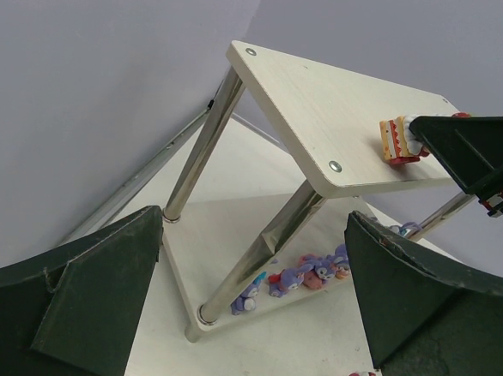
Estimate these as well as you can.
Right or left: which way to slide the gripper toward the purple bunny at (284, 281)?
right
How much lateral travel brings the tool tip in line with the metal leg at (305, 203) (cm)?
right by 3.7 centimetres
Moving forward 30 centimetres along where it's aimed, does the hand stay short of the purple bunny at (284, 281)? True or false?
false
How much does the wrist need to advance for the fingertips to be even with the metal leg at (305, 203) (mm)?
roughly 79 millimetres
